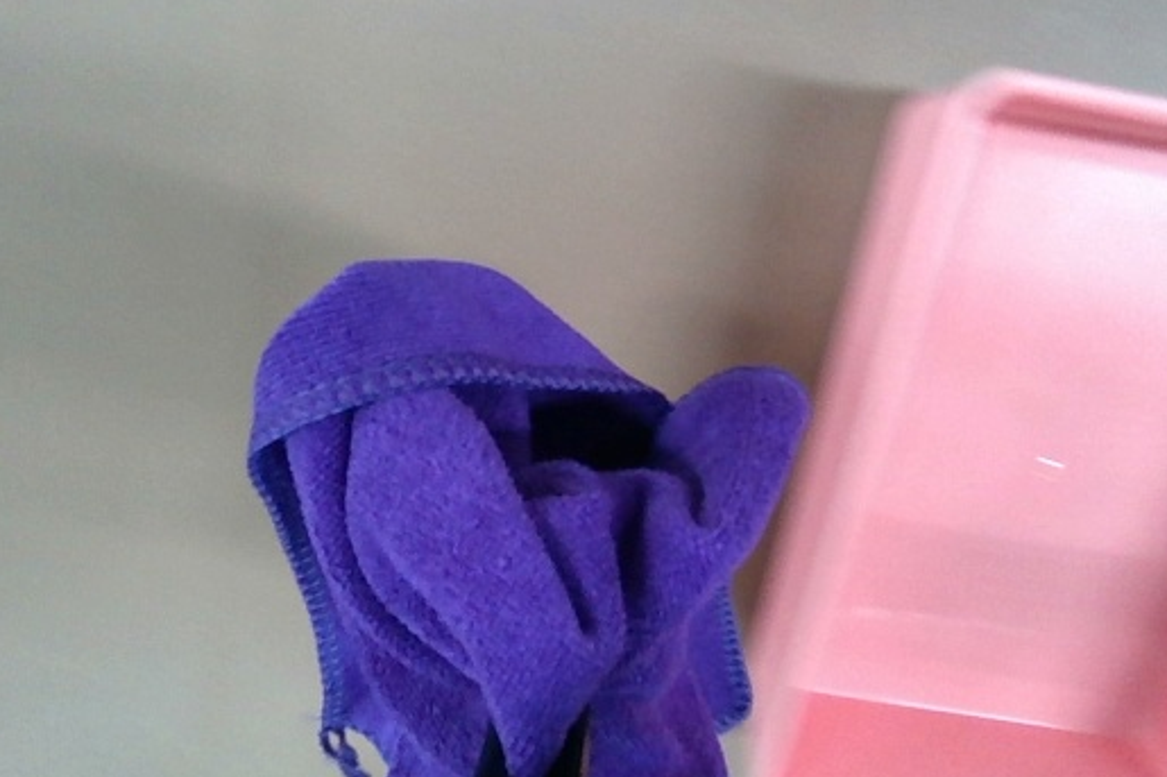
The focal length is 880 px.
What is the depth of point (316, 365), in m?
0.202
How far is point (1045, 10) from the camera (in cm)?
33.3
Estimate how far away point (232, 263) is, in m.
0.389
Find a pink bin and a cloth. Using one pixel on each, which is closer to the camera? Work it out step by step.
Pink bin: at (1038, 646), depth: about 44.6 cm
Cloth: at (515, 531), depth: about 18.5 cm
Compare the depths: 18.5 < 44.6
Closer to the camera: cloth
